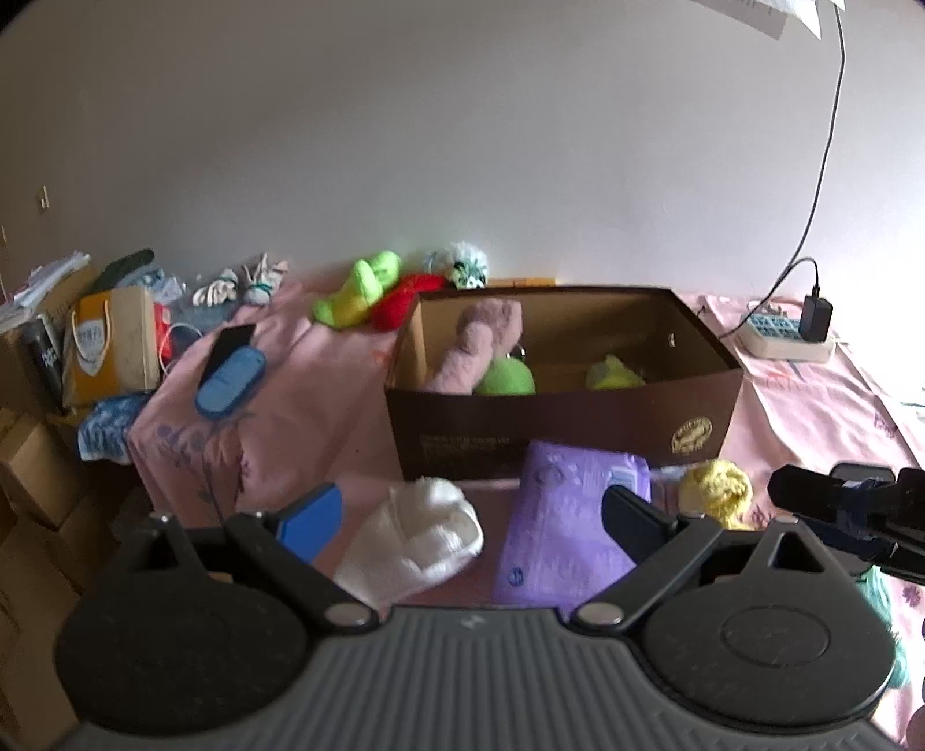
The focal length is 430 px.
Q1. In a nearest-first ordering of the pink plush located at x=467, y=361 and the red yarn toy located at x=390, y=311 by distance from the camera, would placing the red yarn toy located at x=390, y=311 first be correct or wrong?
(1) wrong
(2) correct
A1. 1

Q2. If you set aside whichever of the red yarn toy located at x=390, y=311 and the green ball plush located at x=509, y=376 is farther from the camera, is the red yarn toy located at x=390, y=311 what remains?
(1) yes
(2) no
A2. 2

